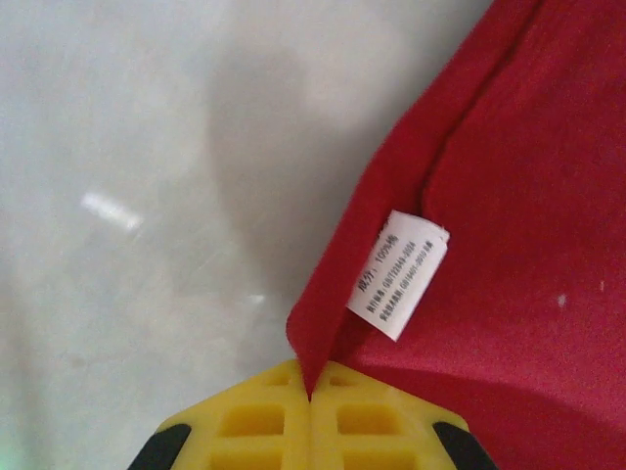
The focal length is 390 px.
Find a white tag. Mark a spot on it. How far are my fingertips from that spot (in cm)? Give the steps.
Where the fingertips would meet: at (310, 381), depth ≈ 9.3 cm
White tag: at (409, 250), depth ≈ 9.5 cm
Forward = object depth − fingertip depth = 9.5 − 9.3 = 0.2 cm
Right of the fingertips ≈ 2.4 cm
Down from the fingertips ≈ -3.2 cm
Total distance = √(forward² + right² + down²) = √(0.2² + 2.4² + (-3.2)²) = 4.0 cm
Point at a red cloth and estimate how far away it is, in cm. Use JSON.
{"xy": [507, 154], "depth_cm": 9.9}
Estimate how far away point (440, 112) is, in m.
0.10
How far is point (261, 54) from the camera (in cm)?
9.1
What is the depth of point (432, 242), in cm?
9.4
